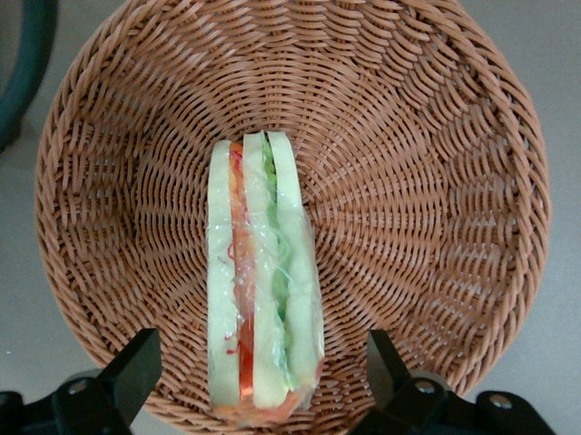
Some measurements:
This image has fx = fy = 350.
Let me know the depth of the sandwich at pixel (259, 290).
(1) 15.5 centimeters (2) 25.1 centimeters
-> 1
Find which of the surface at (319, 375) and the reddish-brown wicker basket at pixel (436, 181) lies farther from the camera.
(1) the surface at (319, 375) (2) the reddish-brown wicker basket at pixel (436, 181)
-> 2
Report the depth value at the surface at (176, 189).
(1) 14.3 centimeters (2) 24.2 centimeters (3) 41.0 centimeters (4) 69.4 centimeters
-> 2
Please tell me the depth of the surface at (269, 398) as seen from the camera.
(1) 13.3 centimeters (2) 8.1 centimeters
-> 1
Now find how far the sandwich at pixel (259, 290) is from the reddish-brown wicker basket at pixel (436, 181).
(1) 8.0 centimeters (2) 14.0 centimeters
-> 2
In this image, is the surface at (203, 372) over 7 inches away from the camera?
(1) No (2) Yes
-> 2
